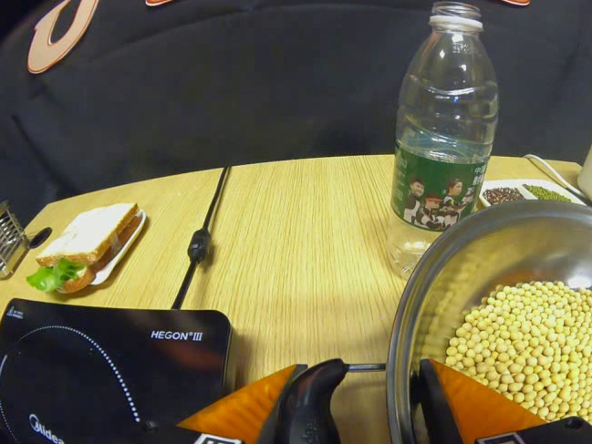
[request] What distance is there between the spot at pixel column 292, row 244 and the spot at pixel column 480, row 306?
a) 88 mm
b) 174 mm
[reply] b
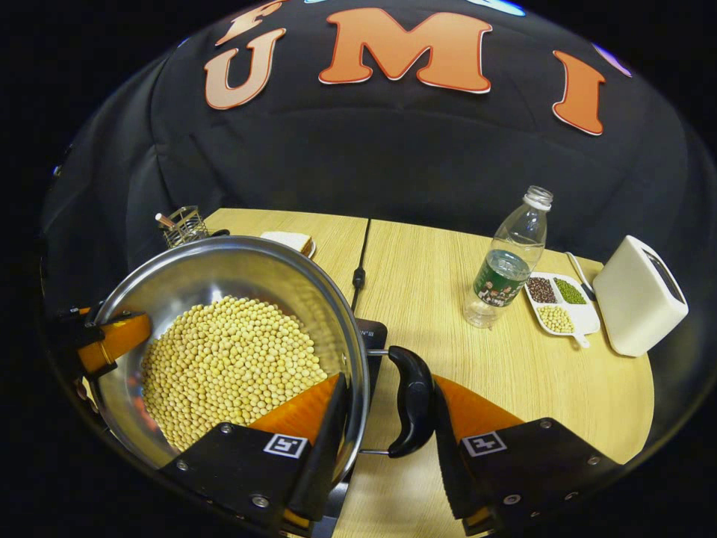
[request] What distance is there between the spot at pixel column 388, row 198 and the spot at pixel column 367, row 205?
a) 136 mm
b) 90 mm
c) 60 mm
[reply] c
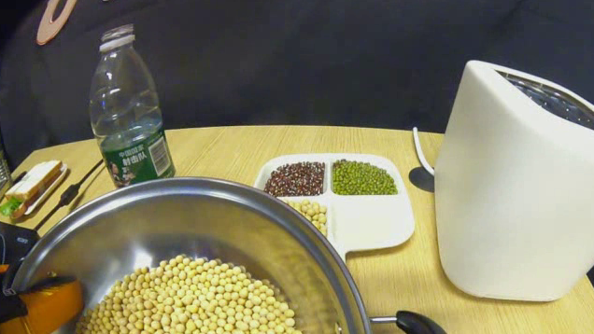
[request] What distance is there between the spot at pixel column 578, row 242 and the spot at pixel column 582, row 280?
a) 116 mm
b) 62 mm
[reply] a
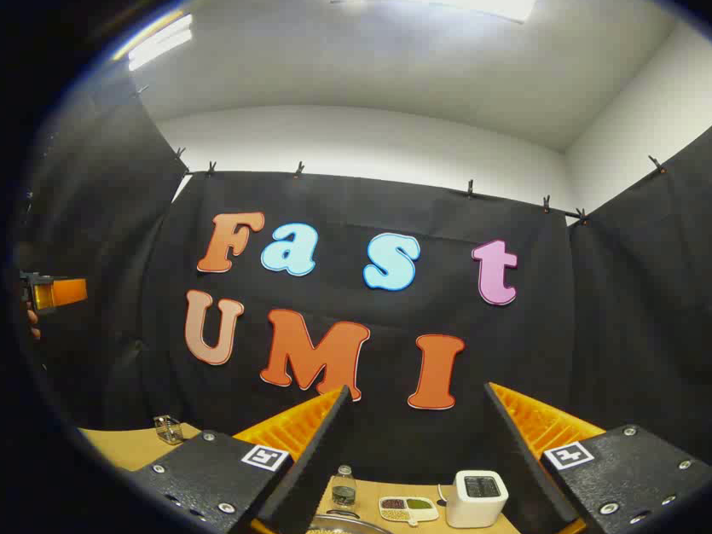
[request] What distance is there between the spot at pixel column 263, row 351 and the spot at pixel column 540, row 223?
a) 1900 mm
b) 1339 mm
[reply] b
